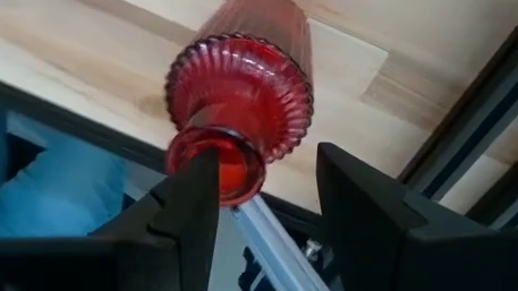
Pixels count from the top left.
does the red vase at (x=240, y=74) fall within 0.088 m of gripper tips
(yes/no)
Yes.
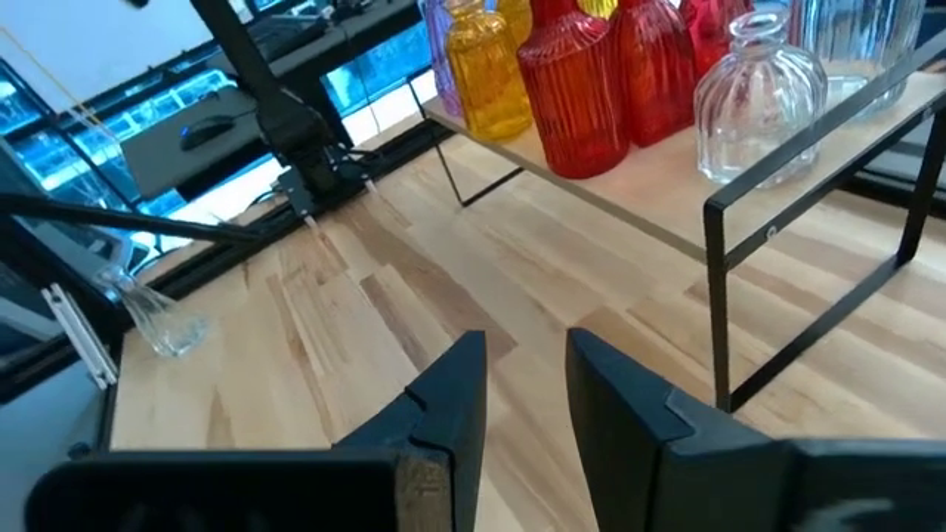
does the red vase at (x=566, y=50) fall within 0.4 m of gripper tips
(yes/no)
Yes.
